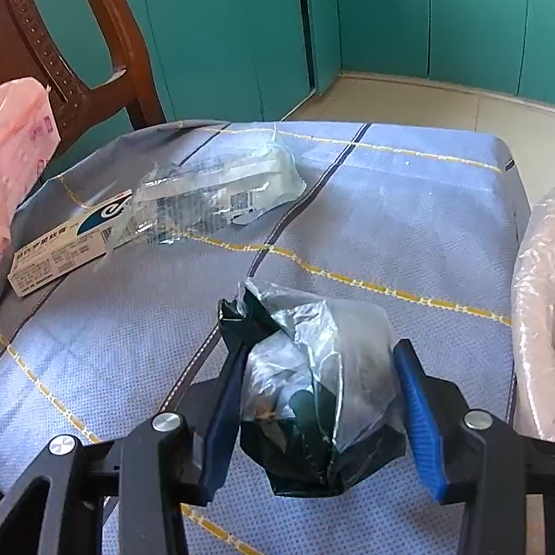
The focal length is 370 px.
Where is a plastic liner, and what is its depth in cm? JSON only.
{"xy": [321, 394], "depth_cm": 9.1}
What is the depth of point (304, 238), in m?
0.251
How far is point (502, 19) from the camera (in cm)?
120.4
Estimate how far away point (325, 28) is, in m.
1.378
